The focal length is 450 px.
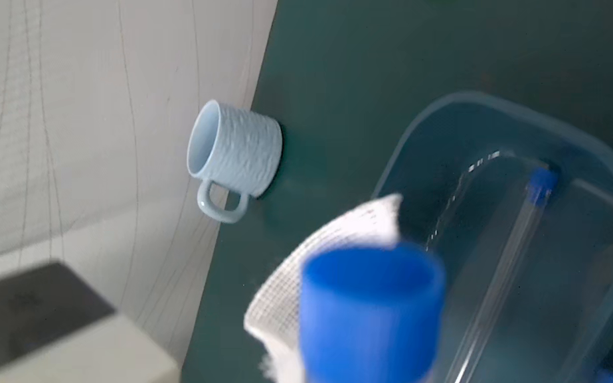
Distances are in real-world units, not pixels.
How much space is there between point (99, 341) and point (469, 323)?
0.849ft

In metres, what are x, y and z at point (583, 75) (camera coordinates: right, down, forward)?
(0.182, -0.071, 0.281)

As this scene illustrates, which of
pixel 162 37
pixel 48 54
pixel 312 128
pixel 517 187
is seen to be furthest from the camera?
pixel 162 37

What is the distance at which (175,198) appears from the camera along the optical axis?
65.6 centimetres

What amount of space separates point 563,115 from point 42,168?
57.3 centimetres

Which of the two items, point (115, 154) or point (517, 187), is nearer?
point (517, 187)

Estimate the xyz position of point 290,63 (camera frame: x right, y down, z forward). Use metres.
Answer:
(-0.018, -0.162, 0.616)

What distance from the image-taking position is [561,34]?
0.988ft

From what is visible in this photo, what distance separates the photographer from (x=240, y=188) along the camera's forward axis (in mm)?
559

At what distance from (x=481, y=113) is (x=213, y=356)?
0.454 meters

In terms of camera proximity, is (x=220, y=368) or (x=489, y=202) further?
(x=220, y=368)

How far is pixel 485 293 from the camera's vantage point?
29.3 centimetres

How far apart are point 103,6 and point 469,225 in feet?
1.732

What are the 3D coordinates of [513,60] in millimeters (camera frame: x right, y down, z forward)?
(157, -92, 328)

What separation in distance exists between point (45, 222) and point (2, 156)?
85 mm

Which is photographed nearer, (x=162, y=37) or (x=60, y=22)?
(x=60, y=22)

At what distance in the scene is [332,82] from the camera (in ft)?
1.705

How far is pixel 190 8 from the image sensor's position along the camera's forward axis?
65.2 centimetres

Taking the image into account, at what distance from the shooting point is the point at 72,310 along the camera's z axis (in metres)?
0.103

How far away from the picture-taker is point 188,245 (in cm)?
67.0

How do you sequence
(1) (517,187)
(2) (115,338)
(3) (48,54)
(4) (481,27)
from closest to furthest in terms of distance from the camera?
1. (2) (115,338)
2. (1) (517,187)
3. (4) (481,27)
4. (3) (48,54)

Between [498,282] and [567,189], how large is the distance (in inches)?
2.76

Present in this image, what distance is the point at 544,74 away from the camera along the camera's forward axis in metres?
0.304
